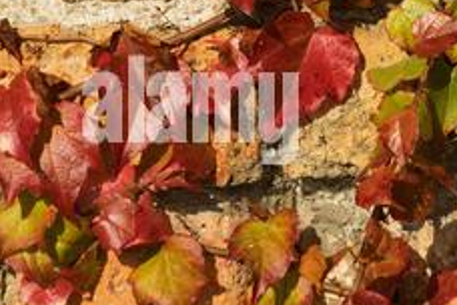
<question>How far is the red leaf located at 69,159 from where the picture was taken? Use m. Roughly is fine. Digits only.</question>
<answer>0.88</answer>
